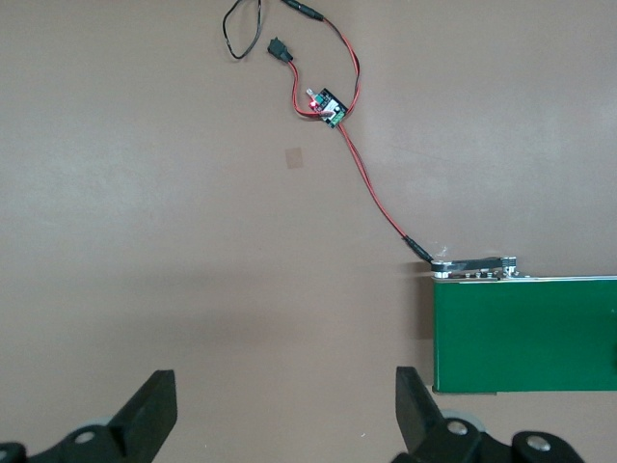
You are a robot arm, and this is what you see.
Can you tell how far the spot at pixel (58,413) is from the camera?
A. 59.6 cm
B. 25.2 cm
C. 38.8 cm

A

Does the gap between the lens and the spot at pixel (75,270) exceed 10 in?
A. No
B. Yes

B

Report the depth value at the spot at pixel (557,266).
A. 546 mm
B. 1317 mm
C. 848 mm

A

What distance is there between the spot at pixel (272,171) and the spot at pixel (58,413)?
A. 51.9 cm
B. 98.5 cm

A

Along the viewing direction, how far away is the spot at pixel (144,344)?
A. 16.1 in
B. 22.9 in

B

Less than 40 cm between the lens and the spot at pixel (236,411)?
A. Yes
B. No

B

